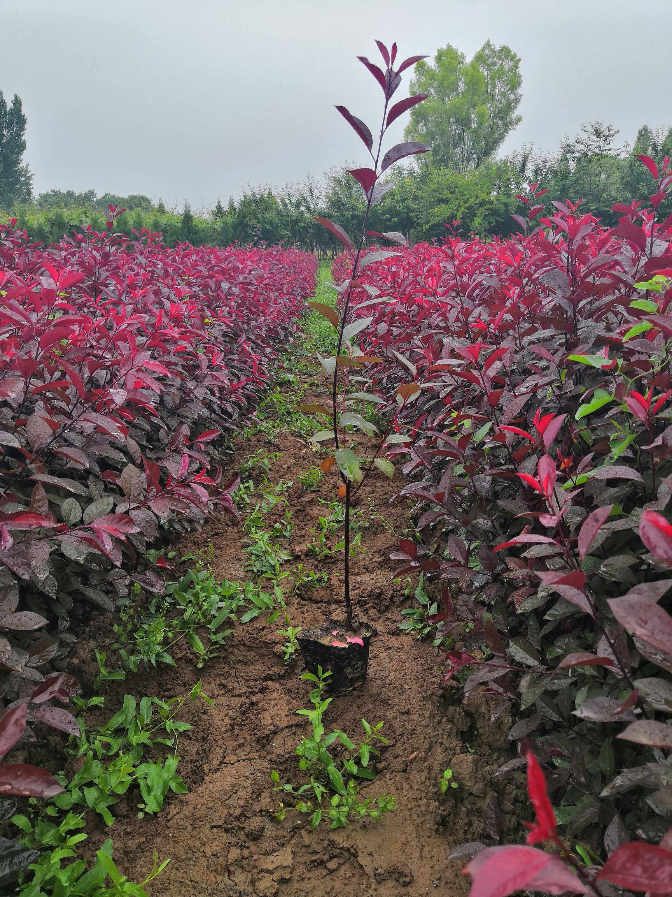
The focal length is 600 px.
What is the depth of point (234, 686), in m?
1.27
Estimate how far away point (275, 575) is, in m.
1.61
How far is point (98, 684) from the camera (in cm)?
120.2
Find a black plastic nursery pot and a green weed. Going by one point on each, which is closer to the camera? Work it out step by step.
Black plastic nursery pot: at (337, 654), depth: about 118.0 cm
Green weed: at (333, 769), depth: about 106.5 cm
Depths: 106.5 < 118.0
Closer to the camera: green weed
